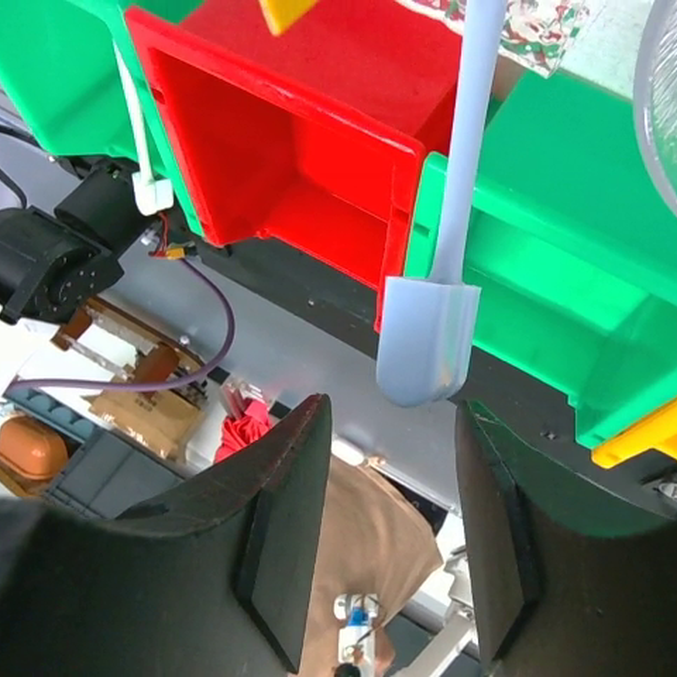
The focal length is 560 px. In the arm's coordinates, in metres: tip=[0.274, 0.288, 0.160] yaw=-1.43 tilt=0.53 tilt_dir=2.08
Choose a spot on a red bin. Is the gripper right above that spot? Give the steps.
Red bin: at (327, 186)
Going straight down, the gripper lands at: (544, 149)
Offset right in the image: about -0.134 m
Offset up in the image: about -0.120 m
Image right, in the arm's axes = (cos(yaw), sin(yaw)) = (cos(-1.43), sin(-1.43)) = (0.140, -0.990)
Image up, in the arm's axes = (-sin(yaw), cos(yaw)) = (0.990, 0.140)
Move = offset right * image right + offset up * image up = -0.134 * (0.140, -0.990) + (-0.120) * (0.990, 0.140) = (-0.138, 0.116) m
New position = tip + move = (0.274, 0.288) + (-0.138, 0.116) = (0.136, 0.404) m
Distance to move = sqrt((-0.138)^2 + 0.116^2) = 0.180 m
Lined up (within 0.02 m)? 0.180 >= 0.02, so no
